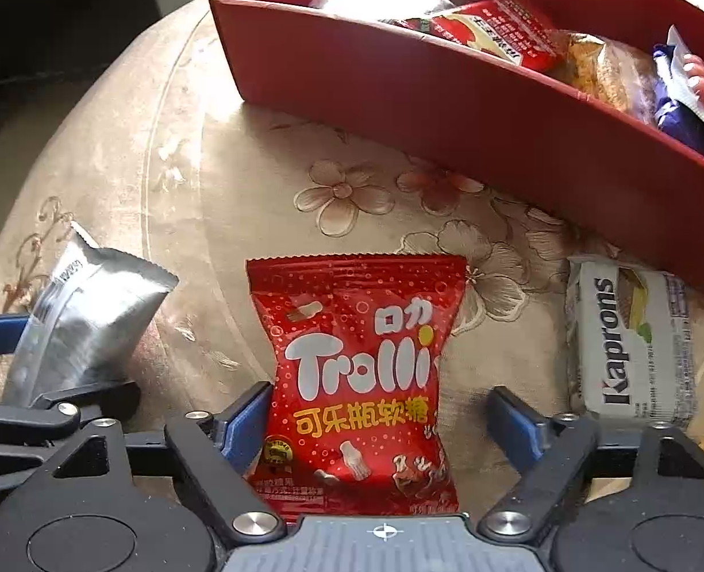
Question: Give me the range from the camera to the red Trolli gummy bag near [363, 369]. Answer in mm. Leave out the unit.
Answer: 122

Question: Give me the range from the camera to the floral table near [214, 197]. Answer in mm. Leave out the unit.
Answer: 192

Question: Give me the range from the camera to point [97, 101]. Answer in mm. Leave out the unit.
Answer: 235

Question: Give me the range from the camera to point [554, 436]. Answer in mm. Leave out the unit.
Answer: 89

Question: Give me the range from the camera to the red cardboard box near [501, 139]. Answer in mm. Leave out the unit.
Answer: 155

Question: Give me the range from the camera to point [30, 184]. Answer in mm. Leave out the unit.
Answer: 213

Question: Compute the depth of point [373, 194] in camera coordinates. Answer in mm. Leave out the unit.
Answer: 187

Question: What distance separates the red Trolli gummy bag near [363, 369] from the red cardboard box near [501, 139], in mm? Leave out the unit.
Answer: 104

